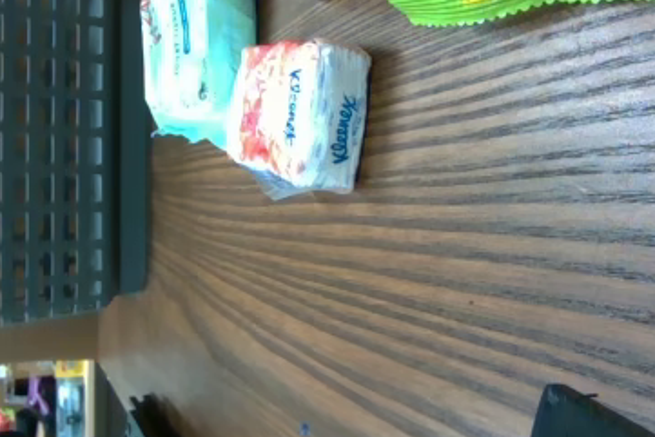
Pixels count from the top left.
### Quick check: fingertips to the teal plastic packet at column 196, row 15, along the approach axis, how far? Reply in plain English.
Roughly 0.250 m.

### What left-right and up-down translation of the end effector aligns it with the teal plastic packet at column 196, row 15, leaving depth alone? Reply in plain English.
Shift 0.030 m left and 0.028 m up.

